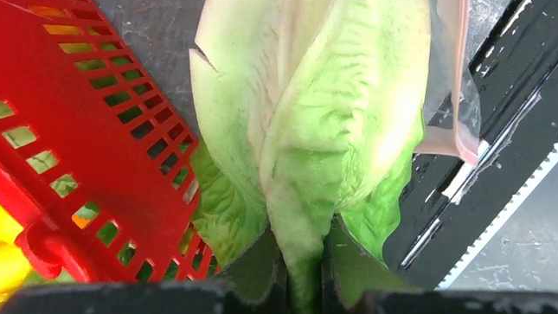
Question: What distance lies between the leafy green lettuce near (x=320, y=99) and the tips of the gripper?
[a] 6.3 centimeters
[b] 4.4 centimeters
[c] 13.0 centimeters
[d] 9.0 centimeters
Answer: [a] 6.3 centimeters

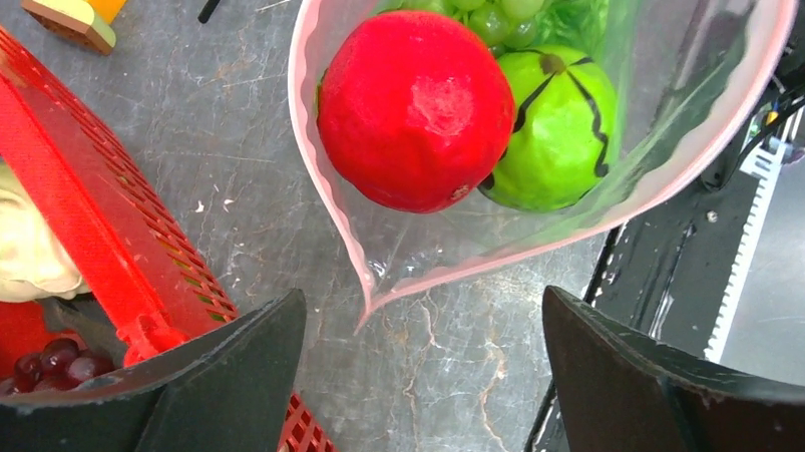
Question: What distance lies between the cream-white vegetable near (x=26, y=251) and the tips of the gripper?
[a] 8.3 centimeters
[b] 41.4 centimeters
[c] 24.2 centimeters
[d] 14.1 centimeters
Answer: [c] 24.2 centimeters

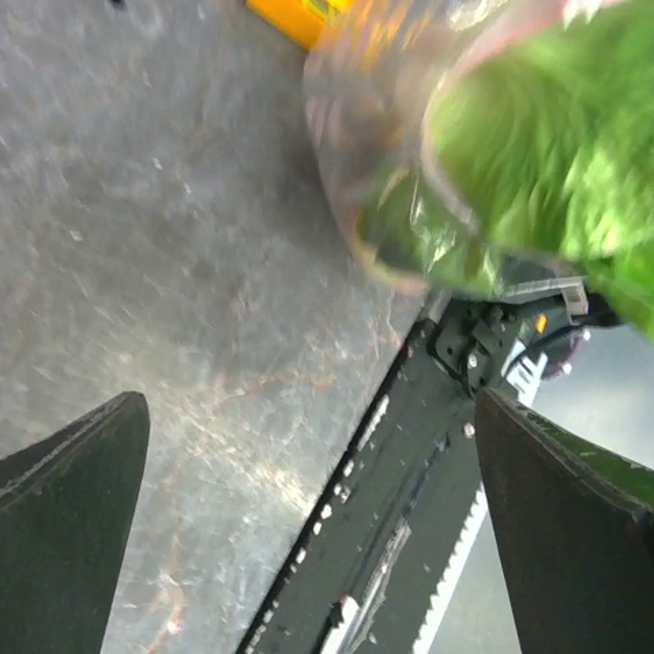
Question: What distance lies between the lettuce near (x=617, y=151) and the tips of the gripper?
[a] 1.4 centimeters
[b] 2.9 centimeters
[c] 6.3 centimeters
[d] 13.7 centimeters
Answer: [d] 13.7 centimeters

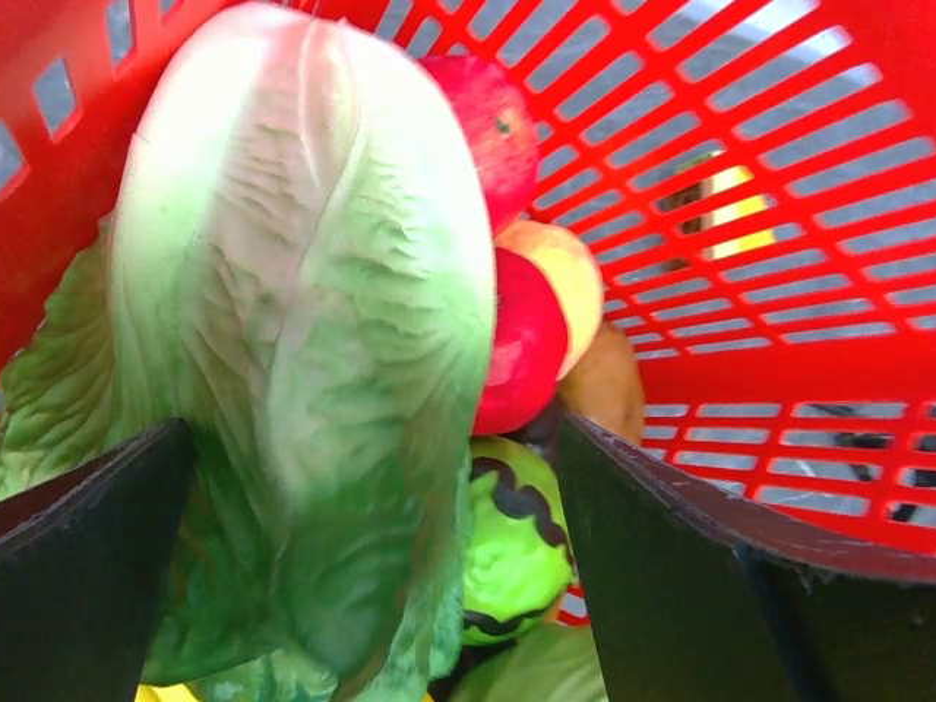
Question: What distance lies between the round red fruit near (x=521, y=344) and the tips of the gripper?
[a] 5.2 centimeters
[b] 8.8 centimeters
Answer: [b] 8.8 centimeters

